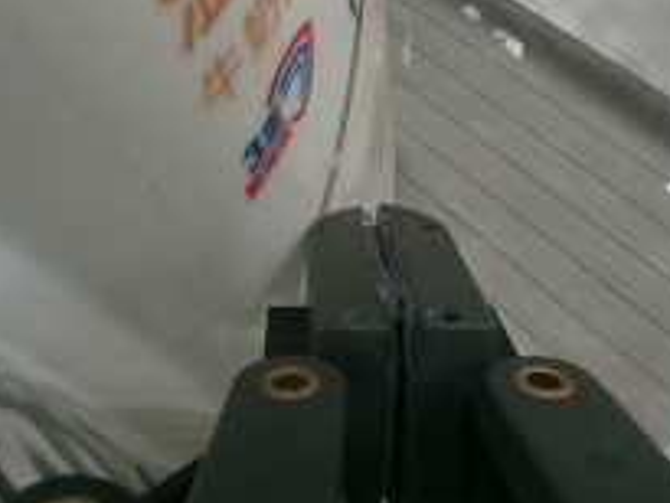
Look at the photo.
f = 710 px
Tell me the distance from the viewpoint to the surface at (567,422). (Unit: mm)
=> 66
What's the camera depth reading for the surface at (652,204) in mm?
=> 166
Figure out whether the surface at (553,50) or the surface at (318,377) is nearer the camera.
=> surface at (318,377)
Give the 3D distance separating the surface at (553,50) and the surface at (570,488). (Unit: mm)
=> 150
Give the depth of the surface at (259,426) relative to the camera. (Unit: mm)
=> 65
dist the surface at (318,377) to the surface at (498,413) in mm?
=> 18
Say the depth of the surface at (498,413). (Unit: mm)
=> 68
